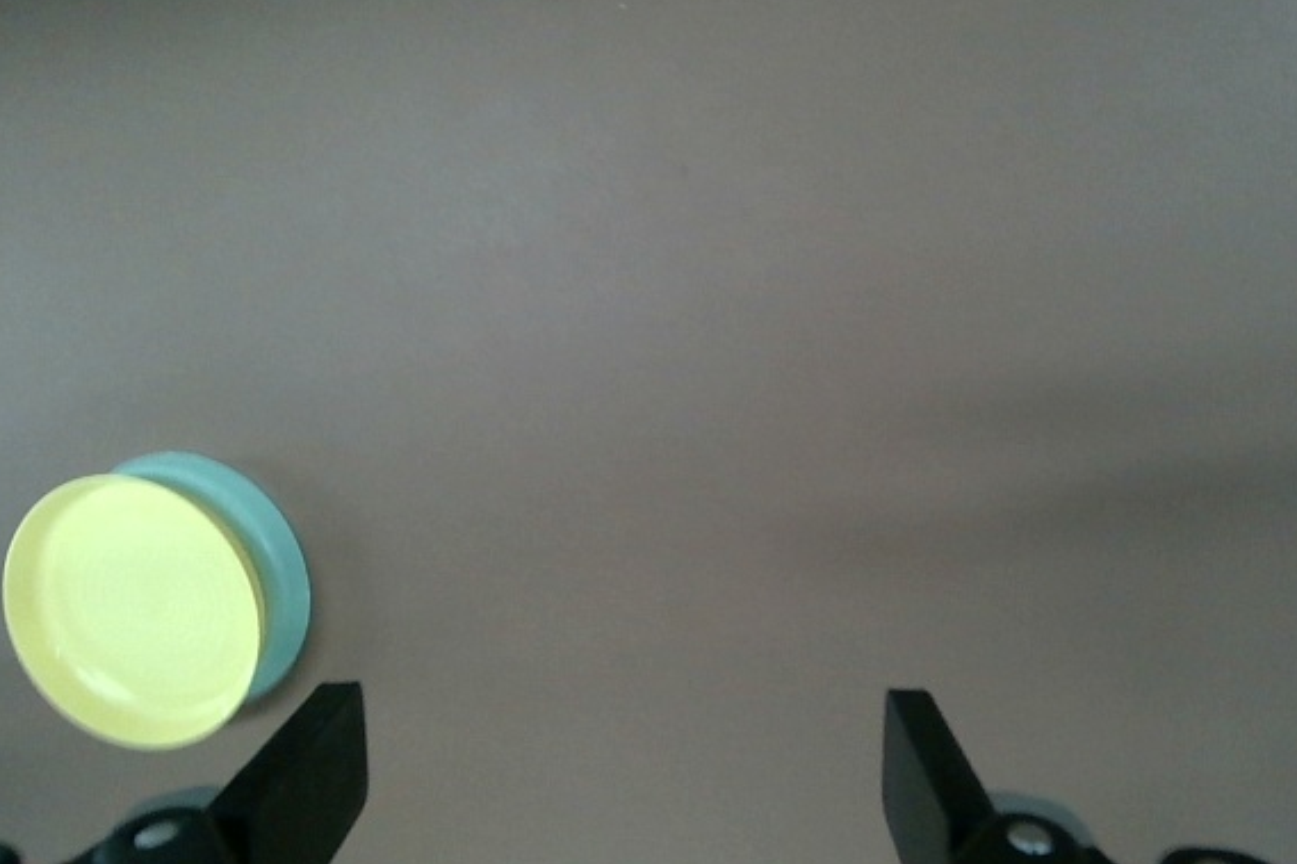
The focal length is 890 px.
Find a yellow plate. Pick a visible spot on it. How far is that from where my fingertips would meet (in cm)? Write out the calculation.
Where the fingertips would meet: pixel (636, 710), depth: about 16.4 cm
Yellow plate: pixel (133, 618), depth: about 58.9 cm
Ahead = object depth - fingertip depth = 58.9 - 16.4 = 42.5 cm
Right of the fingertips: about -36.7 cm
Down from the fingertips: about 9.5 cm
Straight-line distance = sqrt(ahead^2 + right^2 + down^2) = sqrt(42.5^2 + (-36.7)^2 + 9.5^2) = 57.0 cm
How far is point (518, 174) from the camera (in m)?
0.538
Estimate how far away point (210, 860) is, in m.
0.101
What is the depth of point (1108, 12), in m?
0.475
